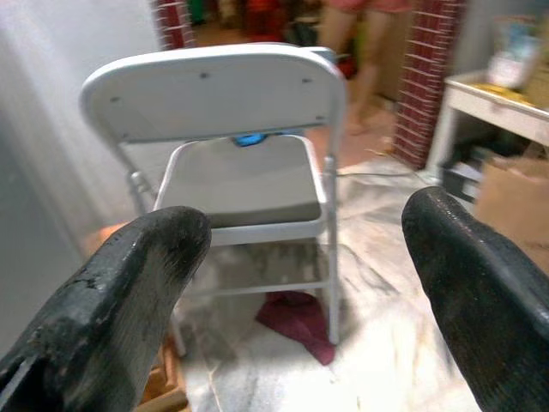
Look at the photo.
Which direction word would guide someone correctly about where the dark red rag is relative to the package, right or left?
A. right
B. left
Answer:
B
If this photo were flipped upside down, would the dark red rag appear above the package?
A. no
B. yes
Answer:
B
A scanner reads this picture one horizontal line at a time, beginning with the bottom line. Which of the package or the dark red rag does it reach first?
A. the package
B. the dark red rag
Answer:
B
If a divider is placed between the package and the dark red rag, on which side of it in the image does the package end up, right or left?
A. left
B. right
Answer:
B
